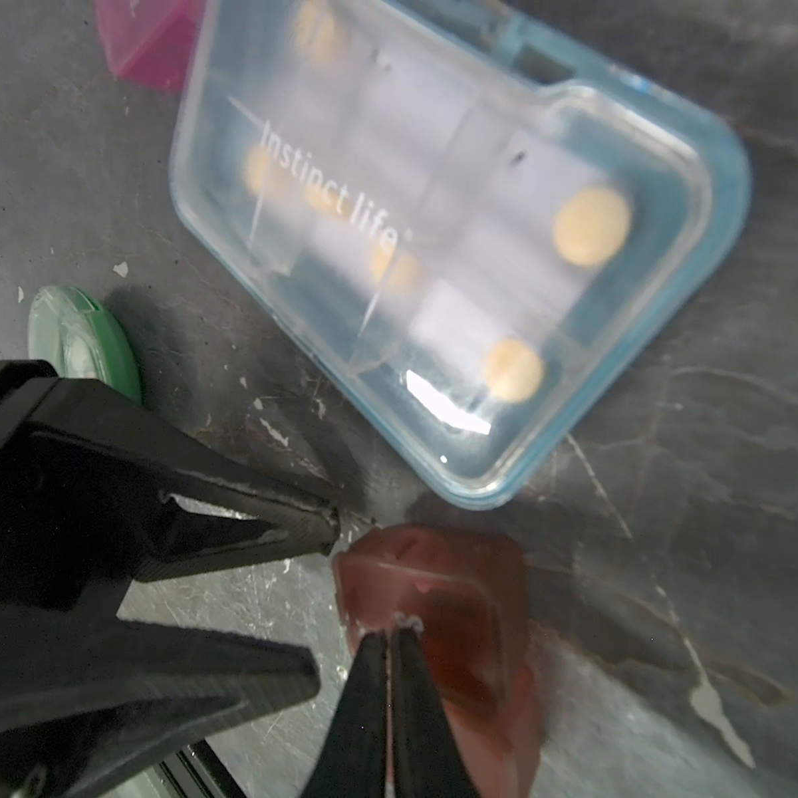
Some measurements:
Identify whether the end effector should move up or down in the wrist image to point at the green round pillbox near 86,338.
It's up.
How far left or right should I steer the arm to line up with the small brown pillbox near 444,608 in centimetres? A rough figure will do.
That's 1 cm to the right.
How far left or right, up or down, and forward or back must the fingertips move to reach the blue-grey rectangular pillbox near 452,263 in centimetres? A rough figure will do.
Looks like 1 cm to the right, 7 cm up and 3 cm forward.
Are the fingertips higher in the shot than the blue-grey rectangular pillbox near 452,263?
No.
